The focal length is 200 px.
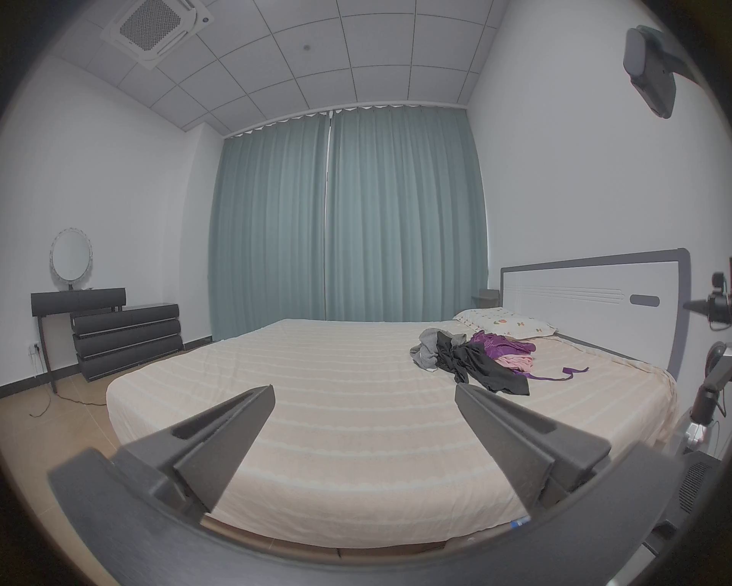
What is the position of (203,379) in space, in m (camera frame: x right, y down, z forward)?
(-0.564, 0.301, 0.532)

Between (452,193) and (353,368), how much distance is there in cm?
196.3

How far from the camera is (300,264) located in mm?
2011

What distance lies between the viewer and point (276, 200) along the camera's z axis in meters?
2.005

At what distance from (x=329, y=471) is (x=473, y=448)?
281mm

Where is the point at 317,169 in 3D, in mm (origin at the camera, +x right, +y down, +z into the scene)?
(-531, -1366, 1940)

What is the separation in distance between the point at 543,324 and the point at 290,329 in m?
1.660

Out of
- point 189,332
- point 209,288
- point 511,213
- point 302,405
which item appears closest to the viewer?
point 302,405

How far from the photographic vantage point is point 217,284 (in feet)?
7.030

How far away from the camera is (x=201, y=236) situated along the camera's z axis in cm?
199.1

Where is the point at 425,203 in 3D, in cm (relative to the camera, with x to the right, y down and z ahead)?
(60.8, -90.7, 185.4)

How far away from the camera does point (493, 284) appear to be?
1.726 metres

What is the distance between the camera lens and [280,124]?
1.966 meters

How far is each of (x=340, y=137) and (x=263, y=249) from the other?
1.559 meters

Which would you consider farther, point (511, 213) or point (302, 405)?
point (511, 213)

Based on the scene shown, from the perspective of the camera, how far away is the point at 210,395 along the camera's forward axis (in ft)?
1.487

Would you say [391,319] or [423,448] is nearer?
[423,448]

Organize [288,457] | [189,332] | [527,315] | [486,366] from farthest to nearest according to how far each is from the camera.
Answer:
[189,332] > [527,315] > [486,366] > [288,457]

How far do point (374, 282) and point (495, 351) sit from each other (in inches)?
54.42

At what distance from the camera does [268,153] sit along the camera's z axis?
78.48 inches

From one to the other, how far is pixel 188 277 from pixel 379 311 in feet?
7.463

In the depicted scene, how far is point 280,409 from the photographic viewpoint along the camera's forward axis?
44.5 centimetres

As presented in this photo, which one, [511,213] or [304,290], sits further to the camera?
[304,290]
